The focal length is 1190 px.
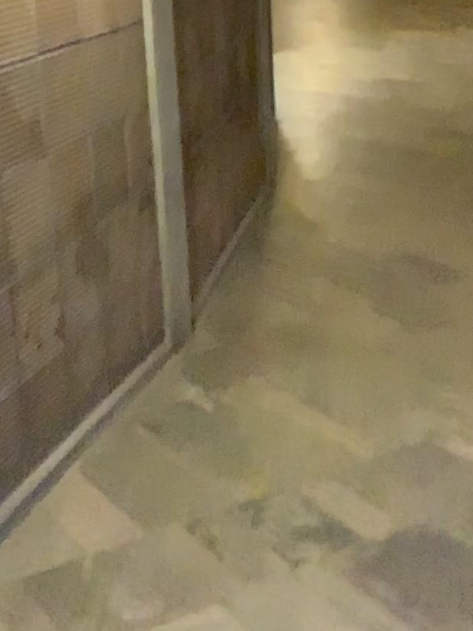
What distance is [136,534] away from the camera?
2824 millimetres

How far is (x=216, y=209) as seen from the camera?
15.2 ft

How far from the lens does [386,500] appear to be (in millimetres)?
2945

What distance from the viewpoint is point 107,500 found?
9.77 feet

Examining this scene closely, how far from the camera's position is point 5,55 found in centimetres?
268

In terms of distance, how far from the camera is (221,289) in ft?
14.7

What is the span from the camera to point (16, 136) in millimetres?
2760

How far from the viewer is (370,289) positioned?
441cm
